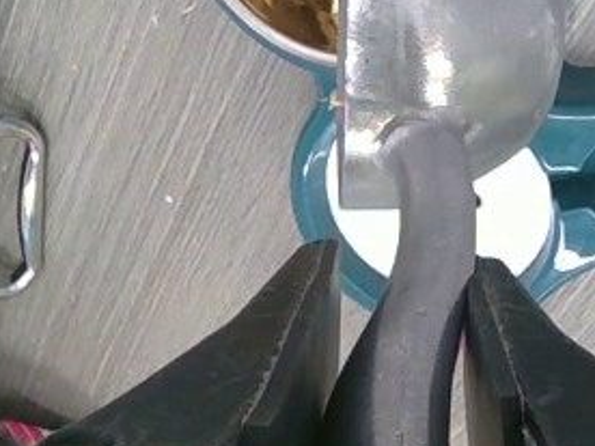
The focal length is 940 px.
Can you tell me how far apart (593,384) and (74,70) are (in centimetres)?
38.2

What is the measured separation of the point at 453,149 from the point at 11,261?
0.40 meters

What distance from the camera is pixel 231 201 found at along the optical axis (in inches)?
17.19

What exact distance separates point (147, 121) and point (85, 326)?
134mm

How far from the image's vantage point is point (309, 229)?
1.249ft

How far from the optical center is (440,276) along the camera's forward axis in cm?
12.9

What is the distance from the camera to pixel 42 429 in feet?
1.77

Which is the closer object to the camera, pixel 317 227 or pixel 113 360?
pixel 317 227

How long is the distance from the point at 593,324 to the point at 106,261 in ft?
0.79

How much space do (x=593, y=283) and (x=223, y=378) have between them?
0.31m

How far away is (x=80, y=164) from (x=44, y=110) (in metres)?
0.03

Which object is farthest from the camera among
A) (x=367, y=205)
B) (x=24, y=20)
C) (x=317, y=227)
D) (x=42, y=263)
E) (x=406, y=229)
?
(x=42, y=263)

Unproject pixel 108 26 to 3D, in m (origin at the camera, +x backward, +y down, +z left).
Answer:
(-0.420, -0.087, 0.082)

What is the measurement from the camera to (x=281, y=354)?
4.01 inches

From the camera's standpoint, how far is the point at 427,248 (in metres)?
0.13

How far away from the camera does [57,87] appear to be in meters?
0.45

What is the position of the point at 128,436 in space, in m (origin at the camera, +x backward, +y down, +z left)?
(-0.080, 0.017, 0.014)

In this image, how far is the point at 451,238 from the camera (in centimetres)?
13.5

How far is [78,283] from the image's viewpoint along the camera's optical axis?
500 millimetres

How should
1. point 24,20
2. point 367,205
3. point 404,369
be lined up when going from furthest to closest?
point 24,20, point 367,205, point 404,369

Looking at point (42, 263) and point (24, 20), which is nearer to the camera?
point (24, 20)

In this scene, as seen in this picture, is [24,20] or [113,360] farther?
[113,360]

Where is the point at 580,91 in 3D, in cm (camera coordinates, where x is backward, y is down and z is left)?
(-32.0, -4.7, -10.1)
